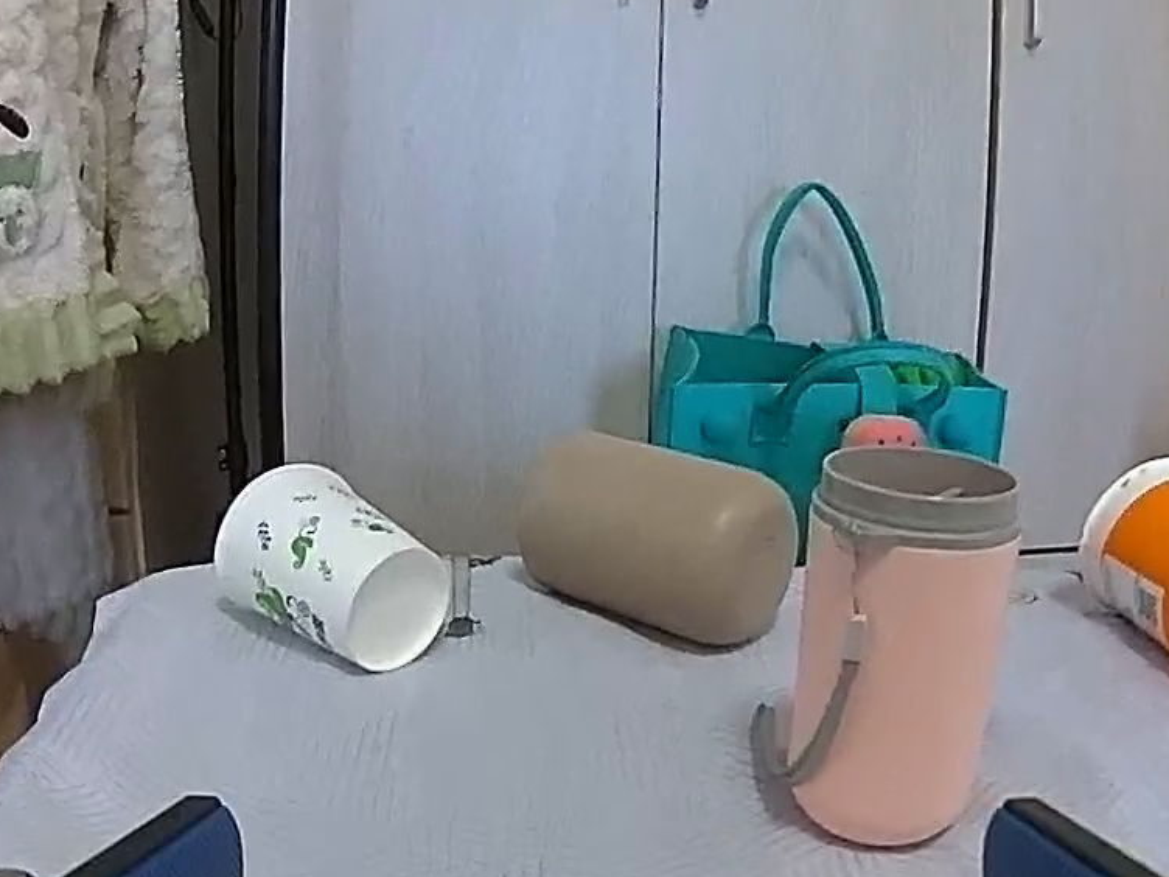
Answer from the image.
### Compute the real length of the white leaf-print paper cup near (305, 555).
9.9 centimeters.

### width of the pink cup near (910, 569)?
5.9 centimeters.

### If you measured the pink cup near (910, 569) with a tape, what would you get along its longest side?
11.9 centimeters.

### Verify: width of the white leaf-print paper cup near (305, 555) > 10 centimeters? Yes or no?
No.

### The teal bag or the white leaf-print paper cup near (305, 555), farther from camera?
The teal bag.

